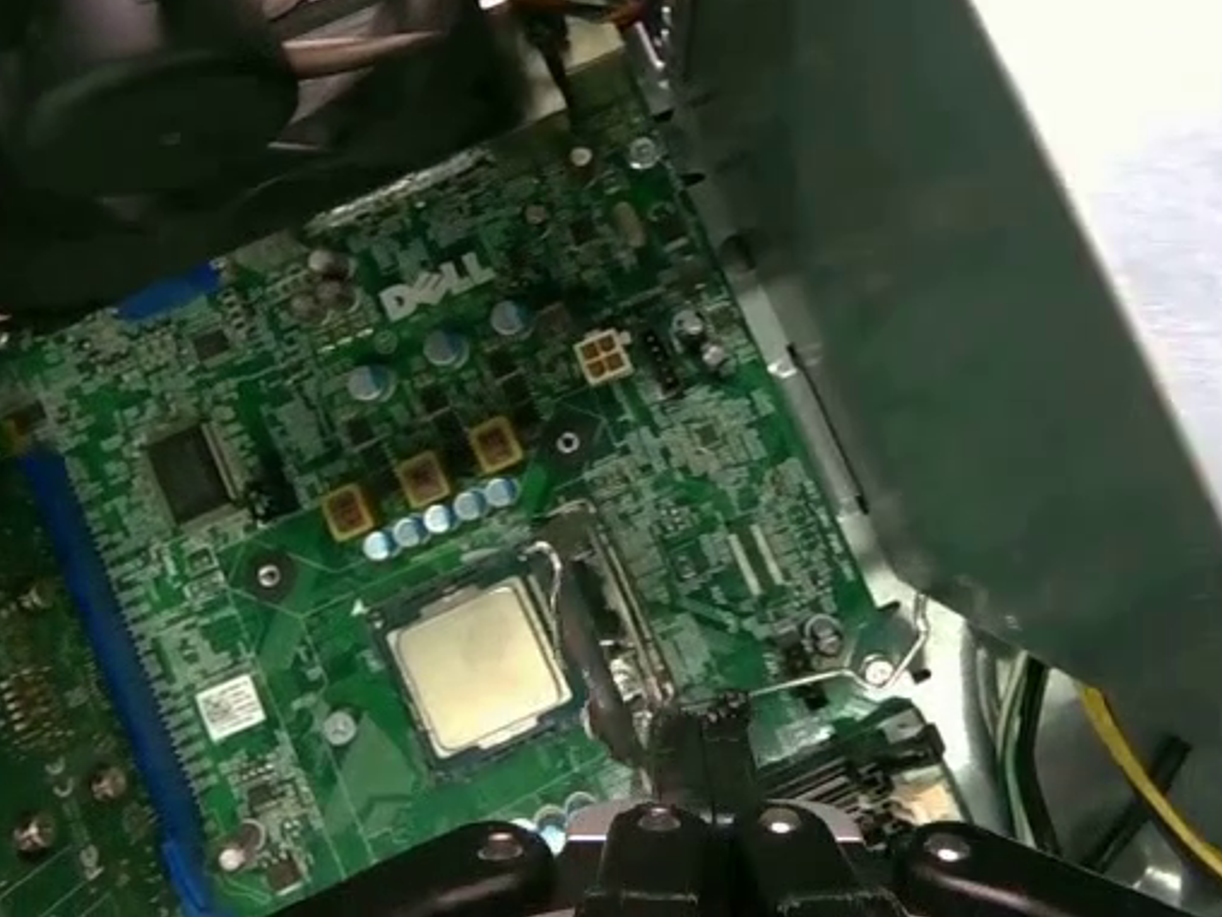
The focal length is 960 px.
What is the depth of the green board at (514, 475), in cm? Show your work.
Actual size: about 15.8 cm
Edges: (142, 651), (762, 359)
Size in pixels = sqrt((762 - 142)^2 + (651 - 359)^2) = 685 px
Depth = focal length * actual size / size in pixels = 960 * 15.8 / 685 = 22.1 cm
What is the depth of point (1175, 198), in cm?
8.3
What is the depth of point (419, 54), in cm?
15.3
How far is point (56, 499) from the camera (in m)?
0.213
